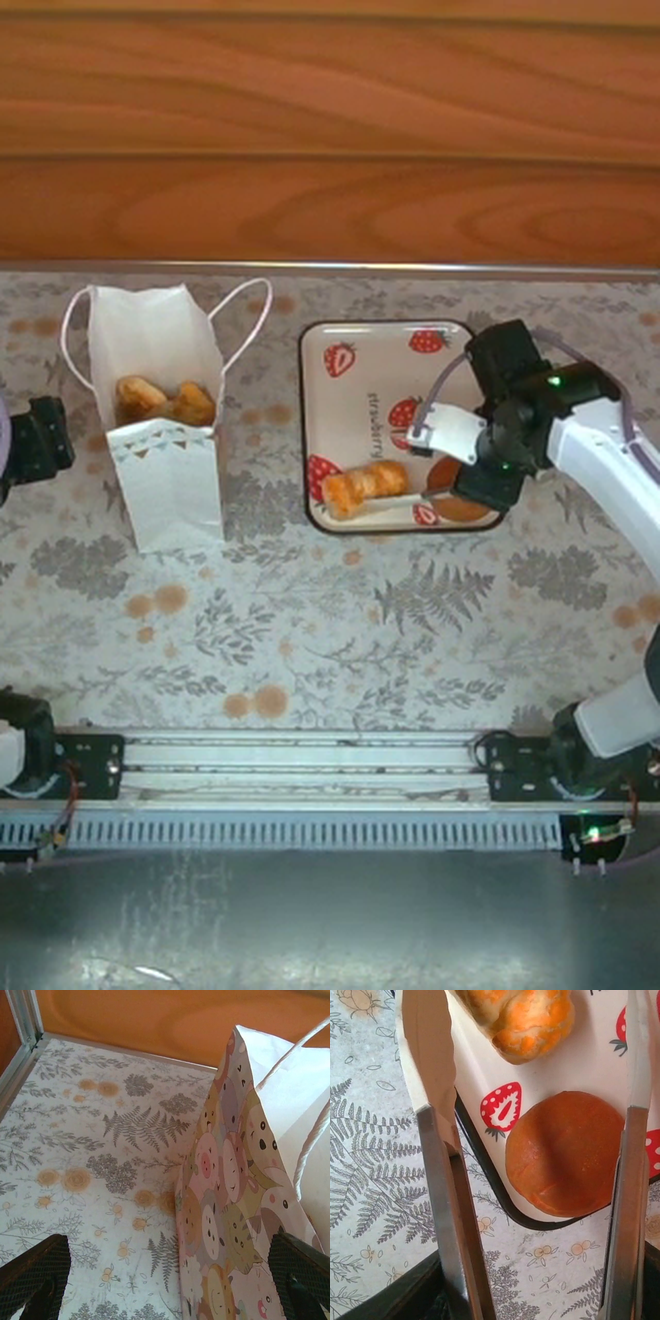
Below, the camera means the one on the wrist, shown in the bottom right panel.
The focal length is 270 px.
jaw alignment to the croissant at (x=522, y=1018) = Left: 0.4 inches, up: 2.9 inches.
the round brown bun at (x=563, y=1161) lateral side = Right.
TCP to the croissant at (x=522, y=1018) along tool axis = 4.0 inches.
